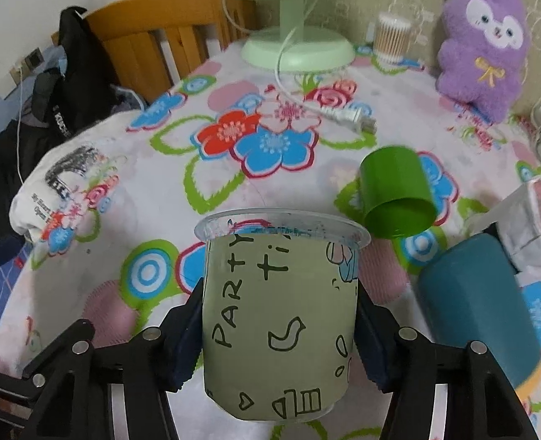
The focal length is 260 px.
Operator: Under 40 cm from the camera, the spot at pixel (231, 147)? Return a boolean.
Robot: true
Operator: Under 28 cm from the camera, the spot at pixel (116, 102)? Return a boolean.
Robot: false
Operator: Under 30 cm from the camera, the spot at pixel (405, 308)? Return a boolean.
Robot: true
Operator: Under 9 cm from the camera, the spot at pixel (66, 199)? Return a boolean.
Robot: false
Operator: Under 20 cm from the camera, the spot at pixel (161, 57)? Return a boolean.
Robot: false
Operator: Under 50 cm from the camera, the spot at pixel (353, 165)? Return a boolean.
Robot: true
